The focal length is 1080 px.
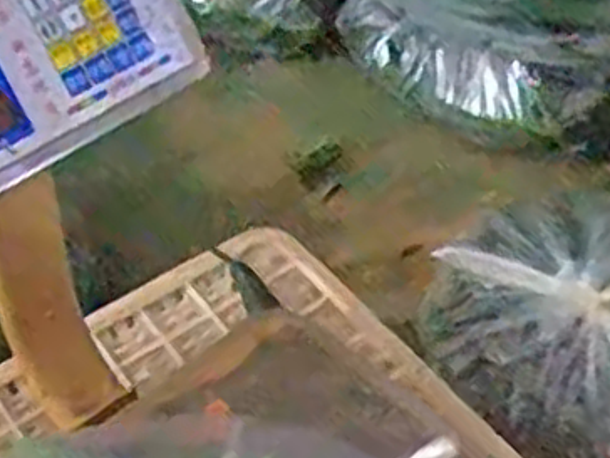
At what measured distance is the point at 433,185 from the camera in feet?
4.20

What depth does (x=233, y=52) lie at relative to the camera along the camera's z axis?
1.37 metres

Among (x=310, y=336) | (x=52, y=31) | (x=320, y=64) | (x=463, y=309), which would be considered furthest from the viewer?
(x=320, y=64)

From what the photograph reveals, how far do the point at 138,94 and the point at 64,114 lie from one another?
0.05 m

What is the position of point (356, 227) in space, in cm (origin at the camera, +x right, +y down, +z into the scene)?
(6.0, -0.2, 128.4)

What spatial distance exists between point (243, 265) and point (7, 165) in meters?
0.38

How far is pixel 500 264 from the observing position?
3.205 feet

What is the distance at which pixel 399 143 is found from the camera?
1294 millimetres

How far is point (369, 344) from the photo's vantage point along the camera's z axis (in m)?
0.86

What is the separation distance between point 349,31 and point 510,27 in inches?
7.59

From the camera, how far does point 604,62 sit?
1.20 metres

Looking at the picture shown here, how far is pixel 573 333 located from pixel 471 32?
1.342ft

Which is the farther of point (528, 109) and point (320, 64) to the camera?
point (320, 64)

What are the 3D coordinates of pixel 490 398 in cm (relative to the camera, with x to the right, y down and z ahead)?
(16.0, 14.7, 94.6)

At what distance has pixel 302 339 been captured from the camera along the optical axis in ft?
2.58

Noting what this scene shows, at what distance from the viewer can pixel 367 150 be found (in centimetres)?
129.6

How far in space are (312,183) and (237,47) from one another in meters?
0.21

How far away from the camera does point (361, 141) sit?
4.302 ft

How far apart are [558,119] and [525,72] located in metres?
0.07

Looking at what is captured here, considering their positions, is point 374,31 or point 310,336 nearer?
point 310,336

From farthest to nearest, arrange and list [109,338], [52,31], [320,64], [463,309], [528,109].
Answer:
1. [320,64]
2. [528,109]
3. [463,309]
4. [109,338]
5. [52,31]

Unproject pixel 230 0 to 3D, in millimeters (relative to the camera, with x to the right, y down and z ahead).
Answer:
(-92, -279, 1343)

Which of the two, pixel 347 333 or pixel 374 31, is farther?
pixel 374 31
